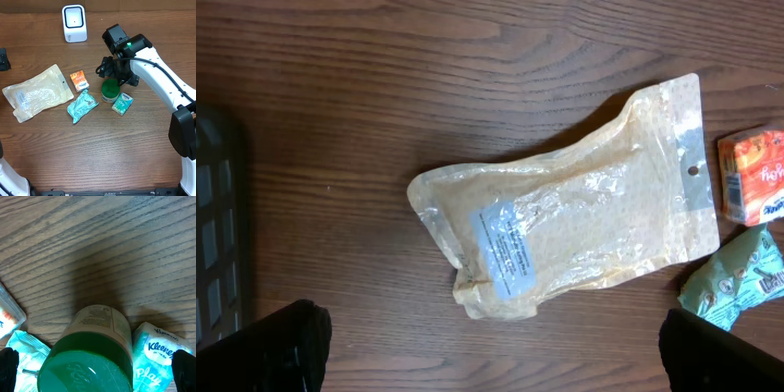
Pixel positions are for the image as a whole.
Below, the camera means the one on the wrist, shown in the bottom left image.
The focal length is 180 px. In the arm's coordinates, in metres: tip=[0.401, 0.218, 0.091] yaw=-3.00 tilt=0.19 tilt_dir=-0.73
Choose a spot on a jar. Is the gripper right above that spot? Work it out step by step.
Jar: pixel (89, 359)
Spot straight below the gripper: (102, 339)
Offset right in the picture ≈ -0.006 m
Offset up in the picture ≈ -0.006 m
Picture right, in the arm's axes = (cos(yaw), sin(yaw)) = (cos(-3.00), sin(-3.00)) = (-0.990, -0.141)
Picture up, in the arm's axes = (-sin(yaw), cos(yaw)) = (0.141, -0.990)
Move = offset right · picture right + offset up · picture up = -0.006 · (-0.990, -0.141) + (-0.006) · (0.141, -0.990) = (0.005, 0.007) m
Target = tip + move = (0.401, 0.218) + (0.005, 0.007) = (0.406, 0.225) m
Distance to move = √(0.005² + 0.007²) = 0.009 m
Lined up (within 0.02 m)? 0.009 < 0.02, so yes
